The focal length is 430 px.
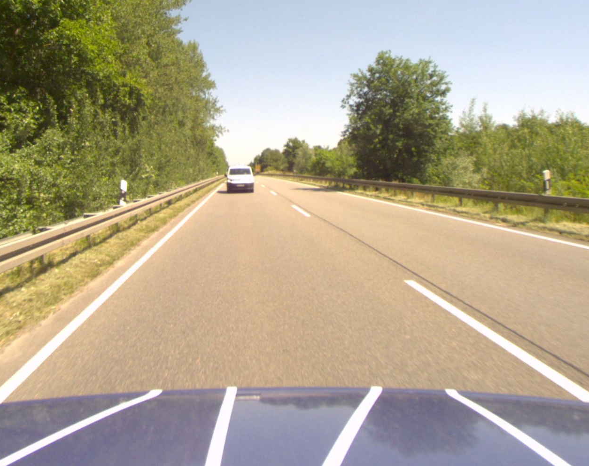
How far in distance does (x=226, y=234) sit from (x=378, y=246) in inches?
153

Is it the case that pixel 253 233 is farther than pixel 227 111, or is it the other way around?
pixel 227 111

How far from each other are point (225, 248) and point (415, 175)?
68.0 ft

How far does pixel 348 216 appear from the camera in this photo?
1438cm

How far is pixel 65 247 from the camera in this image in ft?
19.8

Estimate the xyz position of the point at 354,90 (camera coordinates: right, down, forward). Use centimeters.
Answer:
(390, -954, 2864)

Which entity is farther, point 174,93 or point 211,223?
point 174,93

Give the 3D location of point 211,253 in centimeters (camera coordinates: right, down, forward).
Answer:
(-170, 40, 847)

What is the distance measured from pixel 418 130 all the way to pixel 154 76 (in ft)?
54.7

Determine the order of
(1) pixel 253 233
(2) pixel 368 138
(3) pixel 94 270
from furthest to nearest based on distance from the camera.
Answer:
(2) pixel 368 138, (1) pixel 253 233, (3) pixel 94 270

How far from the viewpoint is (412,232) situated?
11.1m

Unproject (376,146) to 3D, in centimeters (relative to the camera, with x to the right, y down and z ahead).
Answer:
(487, -539, 2685)

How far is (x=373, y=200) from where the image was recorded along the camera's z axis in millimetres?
20528

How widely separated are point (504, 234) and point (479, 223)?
6.00 ft

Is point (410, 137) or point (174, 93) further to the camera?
point (410, 137)

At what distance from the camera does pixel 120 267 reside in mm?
7208

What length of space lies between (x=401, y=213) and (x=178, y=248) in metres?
8.66

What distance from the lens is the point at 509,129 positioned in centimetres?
4018

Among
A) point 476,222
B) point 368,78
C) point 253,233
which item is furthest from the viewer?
point 368,78

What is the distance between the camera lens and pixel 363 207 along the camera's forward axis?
56.8ft

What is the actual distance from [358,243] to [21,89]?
432 inches

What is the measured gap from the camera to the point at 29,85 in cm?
1208

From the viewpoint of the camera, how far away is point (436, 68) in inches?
1080
